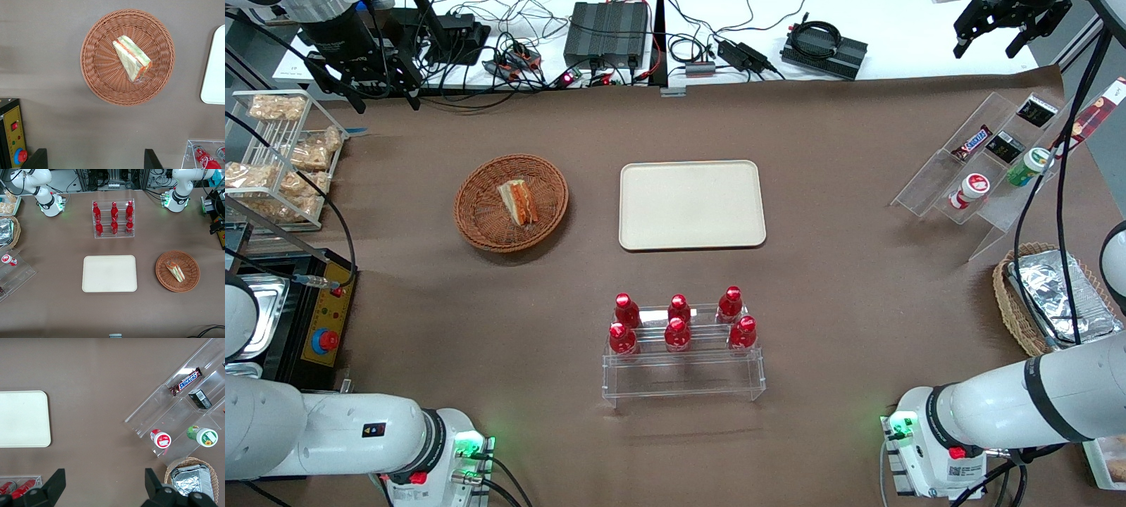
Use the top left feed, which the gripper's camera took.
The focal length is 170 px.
Tell me the gap between the fingertips and the sandwich at (131, 58).
Answer: 339 mm.
distance from fingertips to the round reddish-brown wicker basket at (100, 79)?
Answer: 421 mm.
